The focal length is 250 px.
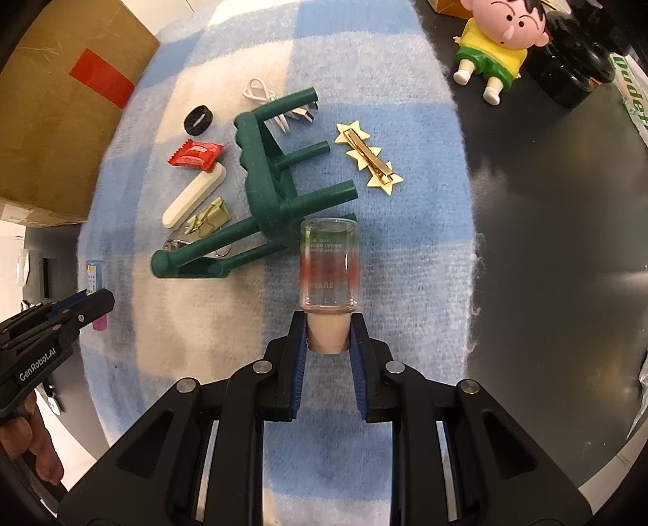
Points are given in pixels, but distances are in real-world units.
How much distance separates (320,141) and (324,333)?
4.79 inches

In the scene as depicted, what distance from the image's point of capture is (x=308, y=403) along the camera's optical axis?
0.142 meters

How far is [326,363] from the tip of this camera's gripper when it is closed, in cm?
3.2

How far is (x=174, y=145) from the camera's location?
0.571 feet

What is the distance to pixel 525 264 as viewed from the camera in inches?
5.18

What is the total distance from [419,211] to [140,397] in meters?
0.284

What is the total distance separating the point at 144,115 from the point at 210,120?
11.4 centimetres

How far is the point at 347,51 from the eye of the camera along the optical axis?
0.162 metres

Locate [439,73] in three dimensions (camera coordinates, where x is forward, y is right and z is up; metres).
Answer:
(0.150, 0.095, 0.153)

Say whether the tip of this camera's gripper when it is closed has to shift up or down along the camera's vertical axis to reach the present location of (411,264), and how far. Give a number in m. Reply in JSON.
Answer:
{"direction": "up", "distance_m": 0.032}

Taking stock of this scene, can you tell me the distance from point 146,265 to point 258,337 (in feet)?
0.377

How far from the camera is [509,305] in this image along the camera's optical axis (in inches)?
5.15

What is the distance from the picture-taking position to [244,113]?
9.7 centimetres

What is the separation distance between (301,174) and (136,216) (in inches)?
6.06

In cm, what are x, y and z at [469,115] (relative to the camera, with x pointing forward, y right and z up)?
(14.5, 11.1, 10.8)

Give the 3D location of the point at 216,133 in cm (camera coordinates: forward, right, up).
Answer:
(16.9, -8.7, 9.8)

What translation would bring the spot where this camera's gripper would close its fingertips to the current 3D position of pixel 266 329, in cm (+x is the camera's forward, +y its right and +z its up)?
(2.0, -3.8, -1.0)

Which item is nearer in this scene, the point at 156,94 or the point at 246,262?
the point at 246,262

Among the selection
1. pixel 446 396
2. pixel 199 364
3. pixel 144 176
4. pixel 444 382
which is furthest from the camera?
pixel 144 176

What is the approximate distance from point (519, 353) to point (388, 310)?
10.7 centimetres

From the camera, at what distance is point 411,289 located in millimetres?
140

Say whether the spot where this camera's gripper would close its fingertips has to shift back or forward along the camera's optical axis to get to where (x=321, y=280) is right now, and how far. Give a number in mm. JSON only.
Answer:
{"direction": "back", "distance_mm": 21}

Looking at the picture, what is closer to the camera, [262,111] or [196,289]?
[262,111]

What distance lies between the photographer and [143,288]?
16.5 cm

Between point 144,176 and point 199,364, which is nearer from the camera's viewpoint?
point 199,364

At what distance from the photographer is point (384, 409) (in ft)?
0.200

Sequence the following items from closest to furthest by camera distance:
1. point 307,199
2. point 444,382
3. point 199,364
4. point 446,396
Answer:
point 446,396
point 307,199
point 444,382
point 199,364
